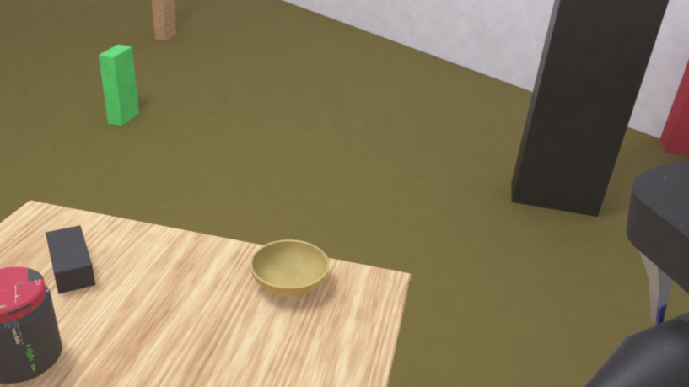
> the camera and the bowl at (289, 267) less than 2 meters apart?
yep
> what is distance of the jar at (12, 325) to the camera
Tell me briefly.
Its depth is about 0.592 meters.
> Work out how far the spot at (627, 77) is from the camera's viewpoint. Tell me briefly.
Estimated at 1.947 meters.
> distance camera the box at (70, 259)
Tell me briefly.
I'd say 0.757 meters.
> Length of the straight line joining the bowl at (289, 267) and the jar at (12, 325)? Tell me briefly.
Roughly 0.336 meters in a straight line.
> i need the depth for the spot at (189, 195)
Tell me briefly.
2.148 meters or so.
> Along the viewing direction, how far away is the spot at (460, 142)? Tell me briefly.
Roughly 2.658 meters.
